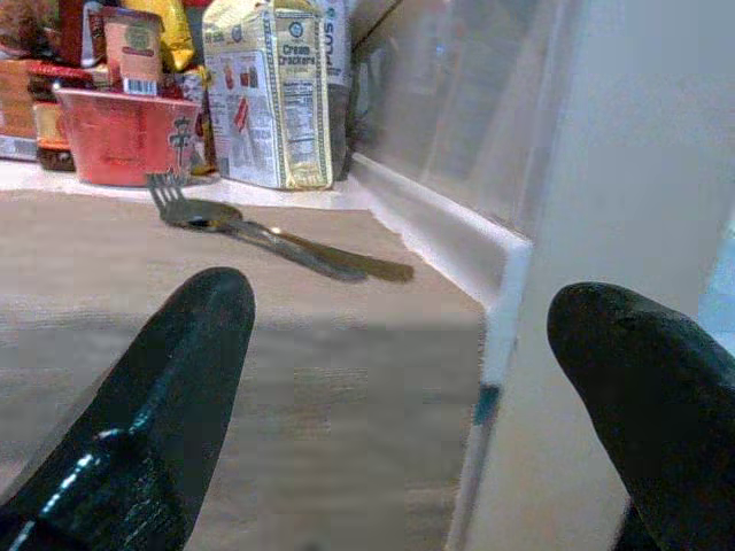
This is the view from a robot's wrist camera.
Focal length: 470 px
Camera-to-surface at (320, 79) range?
~49.8 cm
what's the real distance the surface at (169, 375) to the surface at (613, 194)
~19.8 cm
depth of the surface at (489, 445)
~23.4 cm
